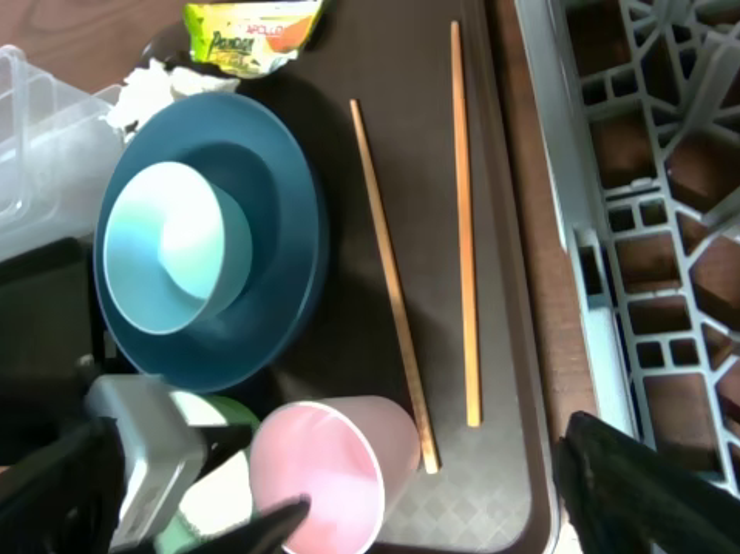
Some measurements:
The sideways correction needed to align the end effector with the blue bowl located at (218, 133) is 8.3 cm left.
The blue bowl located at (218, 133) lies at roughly 35.8 cm from the camera.
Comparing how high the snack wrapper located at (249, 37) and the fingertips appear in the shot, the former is higher.
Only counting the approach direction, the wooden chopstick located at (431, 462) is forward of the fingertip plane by 15.1 cm.
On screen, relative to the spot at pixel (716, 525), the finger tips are higher.
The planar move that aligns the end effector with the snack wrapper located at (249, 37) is 6.3 cm left and 7.8 cm up.
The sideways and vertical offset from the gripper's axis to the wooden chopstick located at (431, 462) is 5.8 cm right and 15.1 cm down.
